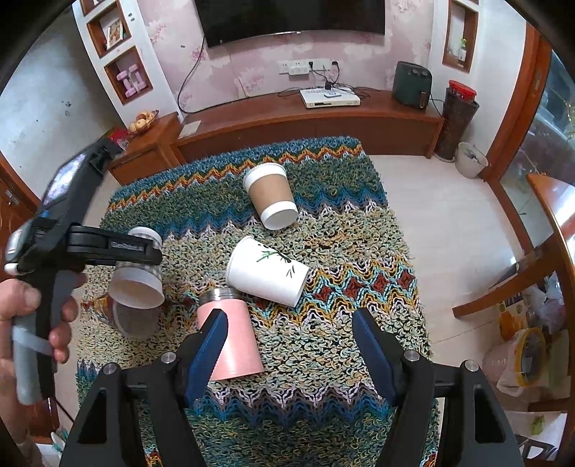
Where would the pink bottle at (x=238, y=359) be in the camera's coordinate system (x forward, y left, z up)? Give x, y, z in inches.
[8.1, 2.1, -4.3]
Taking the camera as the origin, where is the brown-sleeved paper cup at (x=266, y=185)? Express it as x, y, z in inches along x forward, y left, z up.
[11.9, 1.4, 3.8]
